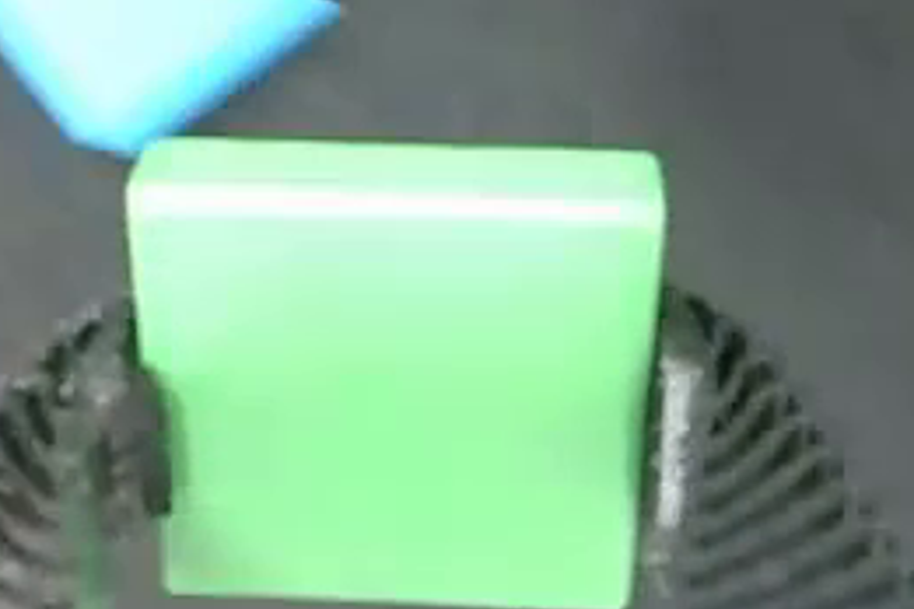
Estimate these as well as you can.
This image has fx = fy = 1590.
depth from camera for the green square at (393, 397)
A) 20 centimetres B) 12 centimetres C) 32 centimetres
B
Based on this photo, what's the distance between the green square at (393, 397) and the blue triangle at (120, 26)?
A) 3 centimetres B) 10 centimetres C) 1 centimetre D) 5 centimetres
B
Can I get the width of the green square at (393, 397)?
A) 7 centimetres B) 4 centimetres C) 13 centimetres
B
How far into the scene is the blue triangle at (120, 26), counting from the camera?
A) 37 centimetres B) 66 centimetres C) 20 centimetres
C
